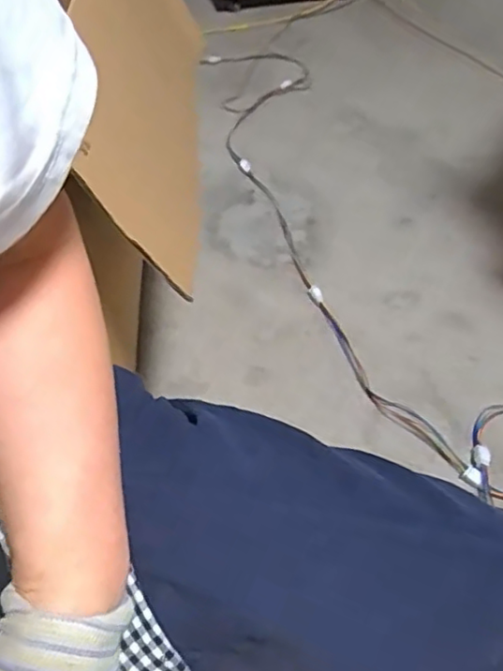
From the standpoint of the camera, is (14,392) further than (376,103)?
No

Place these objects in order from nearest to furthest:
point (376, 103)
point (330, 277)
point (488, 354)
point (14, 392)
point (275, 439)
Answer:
point (14, 392) → point (275, 439) → point (488, 354) → point (330, 277) → point (376, 103)

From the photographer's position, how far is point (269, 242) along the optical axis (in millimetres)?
1163

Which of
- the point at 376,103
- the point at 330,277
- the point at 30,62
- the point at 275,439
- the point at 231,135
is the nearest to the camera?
the point at 30,62

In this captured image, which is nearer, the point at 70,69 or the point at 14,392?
the point at 70,69

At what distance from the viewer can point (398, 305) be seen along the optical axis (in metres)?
1.04

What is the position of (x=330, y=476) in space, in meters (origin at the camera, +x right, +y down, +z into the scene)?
(0.046, 0.082, 0.348)

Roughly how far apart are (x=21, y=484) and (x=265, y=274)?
2.804 feet

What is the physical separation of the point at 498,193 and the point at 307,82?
59.2cm

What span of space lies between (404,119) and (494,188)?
30.5 centimetres

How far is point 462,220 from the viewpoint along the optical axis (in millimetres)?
1212

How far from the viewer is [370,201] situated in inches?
47.97

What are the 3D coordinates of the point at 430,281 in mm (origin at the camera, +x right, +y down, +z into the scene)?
(312, -91, 1071)

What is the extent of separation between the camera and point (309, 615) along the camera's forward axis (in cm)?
31.3

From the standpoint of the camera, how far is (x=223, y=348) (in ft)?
3.14

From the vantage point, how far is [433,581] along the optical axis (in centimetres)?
31.2

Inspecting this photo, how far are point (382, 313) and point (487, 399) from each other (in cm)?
23.1

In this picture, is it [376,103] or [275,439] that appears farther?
[376,103]

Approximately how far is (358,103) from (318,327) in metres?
0.79

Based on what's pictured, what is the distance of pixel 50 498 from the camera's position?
290 millimetres

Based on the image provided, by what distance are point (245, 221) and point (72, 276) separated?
90.0cm

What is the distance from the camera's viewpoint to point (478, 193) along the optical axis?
1295mm

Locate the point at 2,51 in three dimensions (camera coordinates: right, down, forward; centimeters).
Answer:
(-8.7, -9.8, 22.2)
